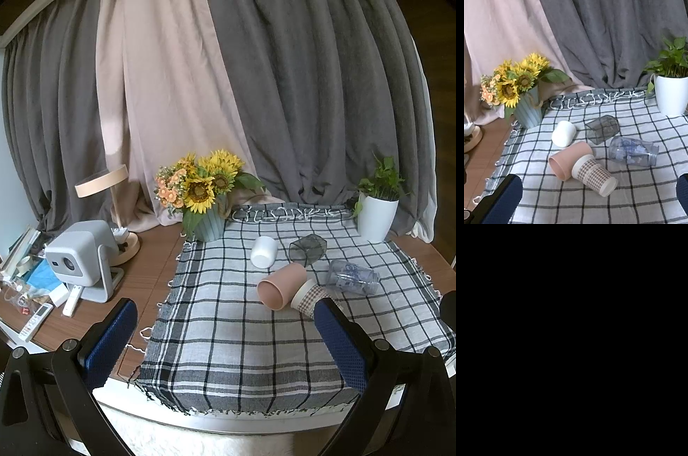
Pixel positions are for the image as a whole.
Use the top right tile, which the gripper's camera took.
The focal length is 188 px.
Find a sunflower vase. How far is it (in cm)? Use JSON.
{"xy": [526, 106], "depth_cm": 65.1}
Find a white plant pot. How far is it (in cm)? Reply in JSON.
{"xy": [673, 94], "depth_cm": 58.4}
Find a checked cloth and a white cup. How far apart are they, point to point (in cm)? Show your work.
Checked cloth: at (596, 216), depth ~ 36.6 cm
White cup: at (563, 133), depth ~ 56.4 cm
Offset across the image ~ 19.7 cm
Depth offset = 56.4 - 36.6 = 19.8 cm
Distance = sqrt(offset across the image**2 + depth offset**2) = sqrt(19.7**2 + 19.8**2) = 27.9 cm
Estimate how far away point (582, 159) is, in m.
0.430
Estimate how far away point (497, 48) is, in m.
0.640
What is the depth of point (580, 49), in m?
0.684
